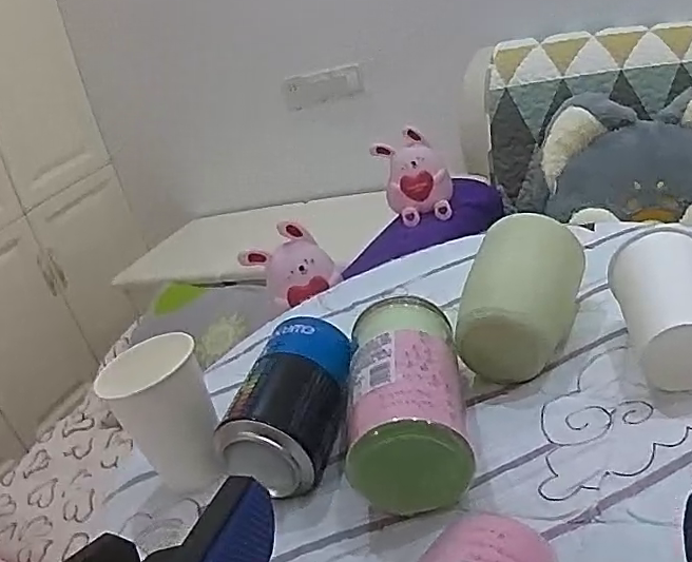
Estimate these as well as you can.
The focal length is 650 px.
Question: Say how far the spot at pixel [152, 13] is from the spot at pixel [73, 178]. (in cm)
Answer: 62 cm

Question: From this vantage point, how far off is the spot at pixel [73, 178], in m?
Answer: 2.05 m

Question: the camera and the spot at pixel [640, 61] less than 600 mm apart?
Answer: no

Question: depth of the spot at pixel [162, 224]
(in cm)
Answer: 219 cm

